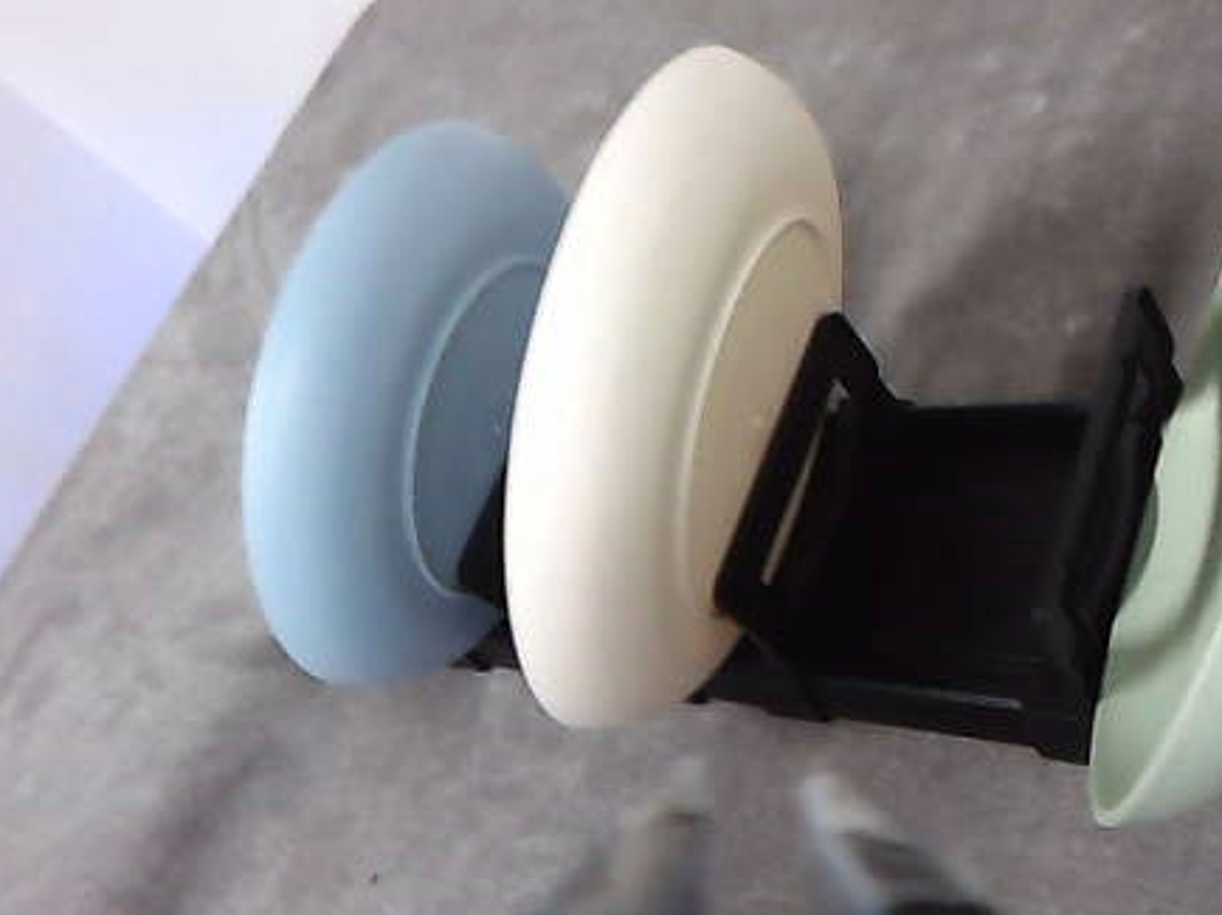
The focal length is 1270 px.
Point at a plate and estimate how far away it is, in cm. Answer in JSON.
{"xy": [696, 266], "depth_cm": 29.6}
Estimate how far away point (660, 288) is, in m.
0.288
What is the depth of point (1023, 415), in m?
0.412
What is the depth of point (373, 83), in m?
0.898
